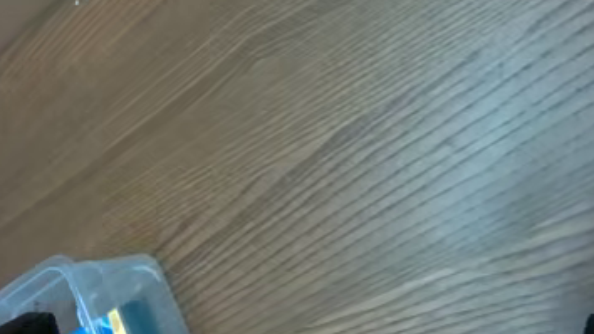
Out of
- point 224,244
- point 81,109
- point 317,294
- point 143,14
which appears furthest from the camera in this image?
point 81,109

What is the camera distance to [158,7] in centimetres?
47.5

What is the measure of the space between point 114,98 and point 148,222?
0.12 metres

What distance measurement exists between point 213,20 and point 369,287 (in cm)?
24.7

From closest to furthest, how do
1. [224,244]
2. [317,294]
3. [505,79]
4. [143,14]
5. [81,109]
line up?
[505,79], [317,294], [224,244], [143,14], [81,109]

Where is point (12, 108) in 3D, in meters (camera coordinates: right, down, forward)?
(-0.291, -0.061, 0.562)

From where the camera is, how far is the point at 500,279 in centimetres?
35.4

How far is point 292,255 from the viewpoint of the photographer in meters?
0.42

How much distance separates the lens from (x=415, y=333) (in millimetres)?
381

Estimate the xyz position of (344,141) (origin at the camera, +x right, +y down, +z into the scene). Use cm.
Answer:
(3.6, -1.9, 40.0)

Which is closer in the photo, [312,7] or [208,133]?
[312,7]

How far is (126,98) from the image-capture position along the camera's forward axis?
494 mm

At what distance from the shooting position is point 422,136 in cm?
37.4

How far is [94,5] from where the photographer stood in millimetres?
508

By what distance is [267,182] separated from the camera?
0.43m

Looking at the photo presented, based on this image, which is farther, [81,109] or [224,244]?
[81,109]

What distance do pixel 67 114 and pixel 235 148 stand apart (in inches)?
7.60

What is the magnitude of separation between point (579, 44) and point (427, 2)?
0.10 m

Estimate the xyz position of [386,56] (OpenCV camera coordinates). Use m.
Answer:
(0.064, -0.079, 0.384)

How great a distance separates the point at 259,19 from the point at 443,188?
195 millimetres

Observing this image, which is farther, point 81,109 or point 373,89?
point 81,109

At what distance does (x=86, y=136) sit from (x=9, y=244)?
15.4cm

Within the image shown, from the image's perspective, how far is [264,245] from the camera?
434mm
